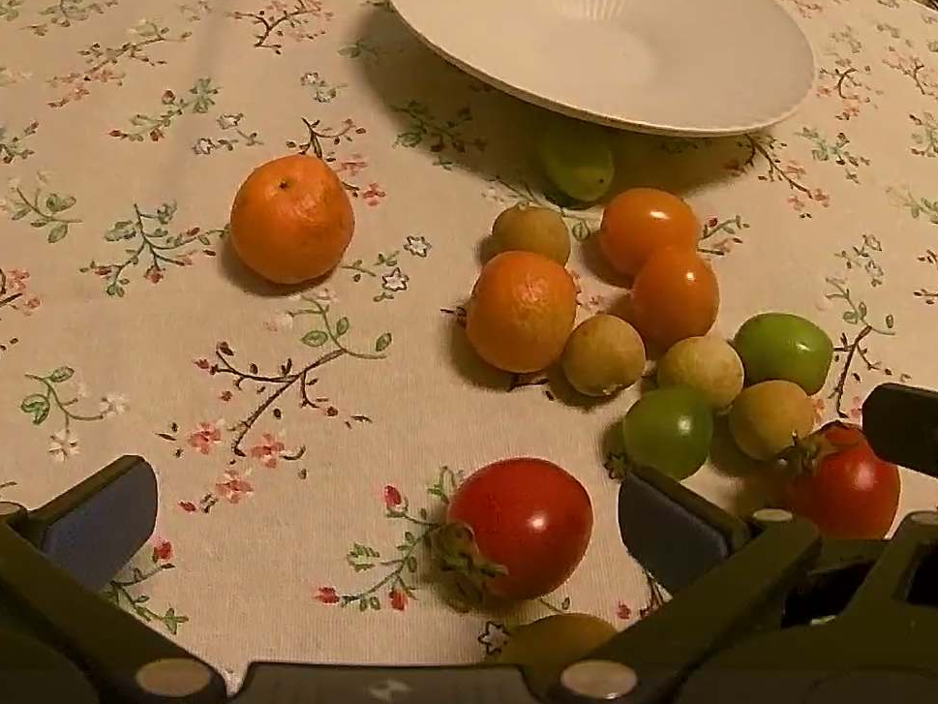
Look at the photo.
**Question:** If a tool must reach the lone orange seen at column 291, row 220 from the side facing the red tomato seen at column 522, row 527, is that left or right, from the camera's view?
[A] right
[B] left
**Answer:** [A] right

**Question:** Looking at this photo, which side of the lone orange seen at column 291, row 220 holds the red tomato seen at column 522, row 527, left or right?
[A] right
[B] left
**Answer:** [A] right

